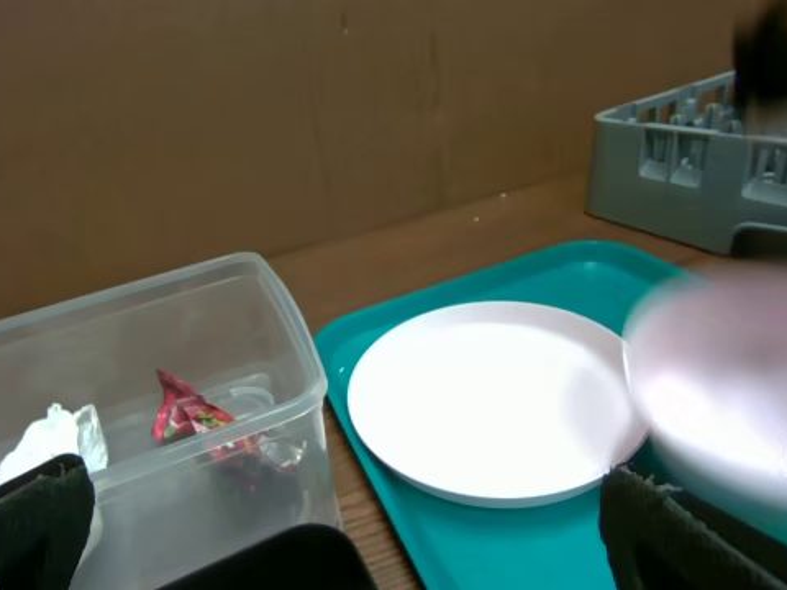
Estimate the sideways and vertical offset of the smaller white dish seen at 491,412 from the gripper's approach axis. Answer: Move the gripper 9.0cm to the right and 14.2cm down.
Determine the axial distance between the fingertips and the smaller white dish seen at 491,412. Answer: About 20.0cm along the axis.
